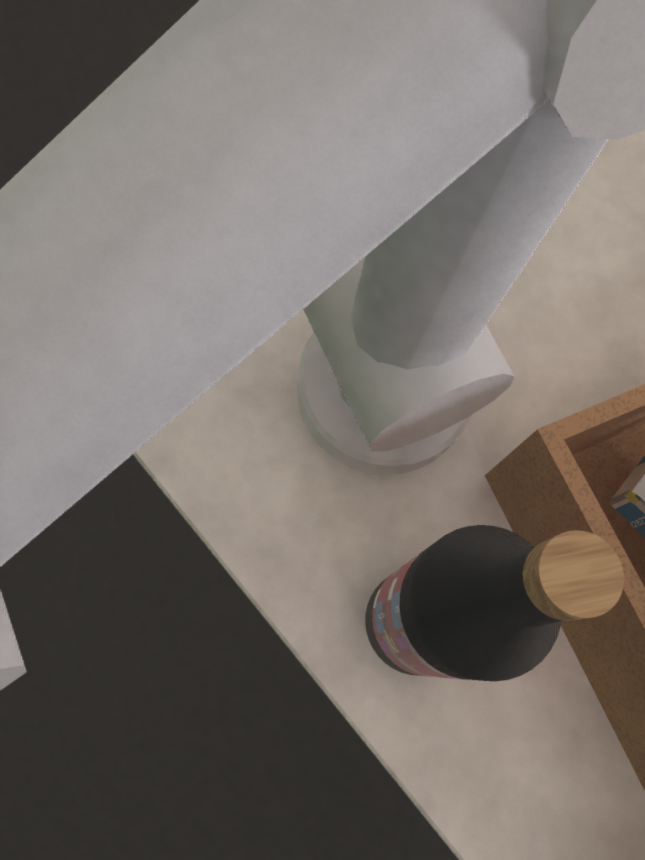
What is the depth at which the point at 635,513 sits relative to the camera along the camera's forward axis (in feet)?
1.667

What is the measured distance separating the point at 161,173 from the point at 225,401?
0.411m

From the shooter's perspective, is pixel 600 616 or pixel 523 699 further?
pixel 523 699

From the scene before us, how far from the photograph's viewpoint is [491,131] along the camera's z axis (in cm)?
19.3

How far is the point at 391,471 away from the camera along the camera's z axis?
1.828 ft

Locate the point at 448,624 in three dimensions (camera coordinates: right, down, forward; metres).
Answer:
(0.058, 0.090, 0.335)

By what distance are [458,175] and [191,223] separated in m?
0.083

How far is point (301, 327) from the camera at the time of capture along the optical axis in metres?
0.605

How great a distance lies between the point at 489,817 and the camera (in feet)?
1.644

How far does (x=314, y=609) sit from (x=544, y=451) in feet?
0.663

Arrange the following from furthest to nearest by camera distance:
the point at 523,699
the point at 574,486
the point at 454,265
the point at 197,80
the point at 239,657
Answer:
the point at 239,657 > the point at 523,699 > the point at 574,486 > the point at 454,265 > the point at 197,80

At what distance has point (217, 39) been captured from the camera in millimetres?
172

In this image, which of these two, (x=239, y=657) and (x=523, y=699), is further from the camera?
(x=239, y=657)

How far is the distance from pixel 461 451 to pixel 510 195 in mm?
323

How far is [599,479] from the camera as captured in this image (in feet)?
1.898

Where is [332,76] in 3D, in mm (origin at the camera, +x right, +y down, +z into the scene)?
(2, -82, 169)

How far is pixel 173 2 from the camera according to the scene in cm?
189.6

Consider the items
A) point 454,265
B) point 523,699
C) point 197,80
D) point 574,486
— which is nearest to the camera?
point 197,80

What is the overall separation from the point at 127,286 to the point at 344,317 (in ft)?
0.959

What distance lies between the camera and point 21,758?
1333mm

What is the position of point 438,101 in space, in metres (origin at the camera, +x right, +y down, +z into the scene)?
(0.028, -0.080, 0.177)

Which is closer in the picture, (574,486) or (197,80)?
(197,80)

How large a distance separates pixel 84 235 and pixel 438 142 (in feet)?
0.300
